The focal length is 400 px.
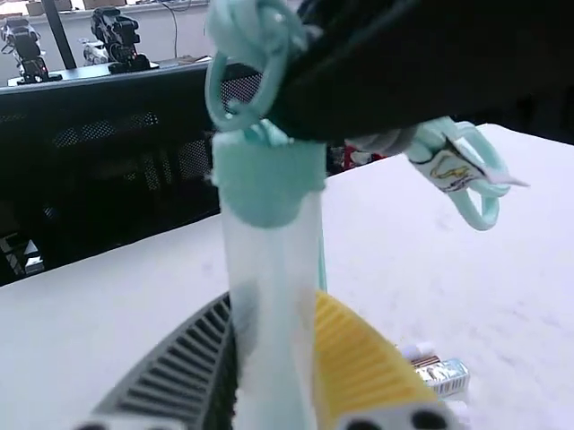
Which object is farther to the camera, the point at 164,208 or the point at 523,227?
the point at 164,208

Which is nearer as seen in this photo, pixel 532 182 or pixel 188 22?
pixel 532 182

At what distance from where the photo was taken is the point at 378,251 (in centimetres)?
41.5

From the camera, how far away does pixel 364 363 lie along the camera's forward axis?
121 millimetres

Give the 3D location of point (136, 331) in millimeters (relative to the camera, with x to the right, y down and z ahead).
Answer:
(-130, 100, 352)

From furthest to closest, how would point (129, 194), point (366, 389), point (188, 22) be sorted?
1. point (188, 22)
2. point (129, 194)
3. point (366, 389)

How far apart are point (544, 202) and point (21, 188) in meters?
0.641

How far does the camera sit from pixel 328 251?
42.3 cm

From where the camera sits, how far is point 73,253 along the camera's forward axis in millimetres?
621

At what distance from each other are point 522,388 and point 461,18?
0.292m

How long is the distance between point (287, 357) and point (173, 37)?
205.1 cm

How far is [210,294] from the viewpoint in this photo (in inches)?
15.11

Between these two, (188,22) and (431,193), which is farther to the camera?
(188,22)

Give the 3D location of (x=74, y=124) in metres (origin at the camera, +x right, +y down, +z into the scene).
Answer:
(-0.257, -0.112, 0.494)

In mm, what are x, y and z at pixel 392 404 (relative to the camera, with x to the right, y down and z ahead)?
(28, 49, 106)

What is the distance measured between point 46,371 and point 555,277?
1.430ft

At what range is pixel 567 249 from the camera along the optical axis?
387 mm

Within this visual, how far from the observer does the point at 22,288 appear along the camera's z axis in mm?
421

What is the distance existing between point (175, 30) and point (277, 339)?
2.054 meters

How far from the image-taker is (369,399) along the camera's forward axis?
10.8 cm

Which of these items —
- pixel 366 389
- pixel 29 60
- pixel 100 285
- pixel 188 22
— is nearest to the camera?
pixel 366 389

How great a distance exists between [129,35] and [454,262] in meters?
0.887

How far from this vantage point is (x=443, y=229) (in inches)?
17.14
